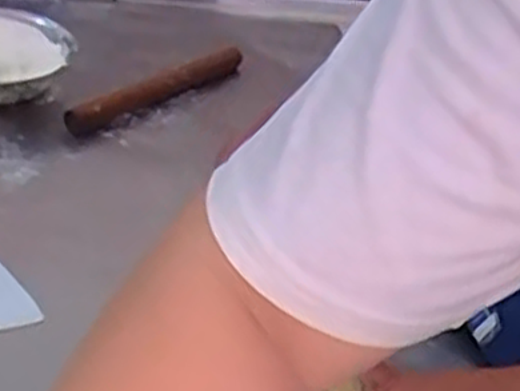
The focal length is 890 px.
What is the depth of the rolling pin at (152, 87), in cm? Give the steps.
Opposite edges: (66, 128), (242, 55)
Actual size ≈ 22.3 cm
Size in pixels = √((242 − 66)² + (128 − 55)²) = 191 px
Depth = focal length × actual size / size in pixels = 890 × 22.3 / 191 = 103.9 cm
